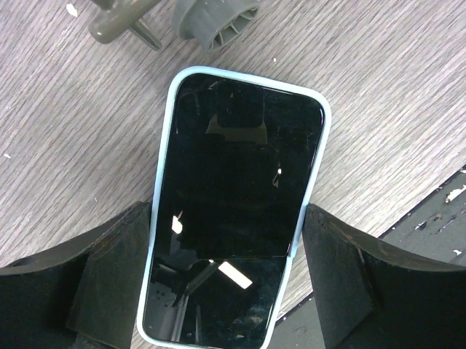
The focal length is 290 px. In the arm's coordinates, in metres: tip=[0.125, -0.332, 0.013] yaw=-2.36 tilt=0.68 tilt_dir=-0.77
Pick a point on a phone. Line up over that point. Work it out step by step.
Phone: pixel (237, 211)
Going straight down, the gripper lands at: (227, 211)
Gap right in the picture ~ 0.005 m
Gap up in the picture ~ 0.002 m
Picture right, in the arm's axes = (cos(yaw), sin(yaw)) = (cos(-2.36), sin(-2.36)) = (-0.710, -0.704)
Picture up, in the arm's axes = (-sin(yaw), cos(yaw)) = (0.704, -0.710)
Move = gap right * picture right + gap up * picture up = 0.005 * (-0.710, -0.704) + 0.002 * (0.704, -0.710) = (-0.002, -0.005) m
Goal = tip + move = (0.125, -0.332) + (-0.002, -0.005) = (0.123, -0.337) m
Length of the move = sqrt((-0.002)**2 + (-0.005)**2) = 0.005 m
Lined up before moving (within 0.02 m)? 0.005 < 0.02, so yes
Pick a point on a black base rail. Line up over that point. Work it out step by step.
Black base rail: pixel (437, 241)
Going straight down, the gripper lands at: (227, 211)
Gap right in the picture ~ 0.117 m
Gap up in the picture ~ -0.018 m
Picture right, in the arm's axes = (cos(yaw), sin(yaw)) = (cos(-2.36), sin(-2.36)) = (-0.710, -0.704)
Picture up, in the arm's axes = (-sin(yaw), cos(yaw)) = (0.704, -0.710)
Move = gap right * picture right + gap up * picture up = 0.117 * (-0.710, -0.704) + (-0.018) * (0.704, -0.710) = (-0.096, -0.070) m
Goal = tip + move = (0.125, -0.332) + (-0.096, -0.070) = (0.029, -0.402) m
Length of the move = sqrt((-0.096)**2 + (-0.070)**2) = 0.119 m
Lined up before moving (within 0.02 m)? 0.119 >= 0.02, so no
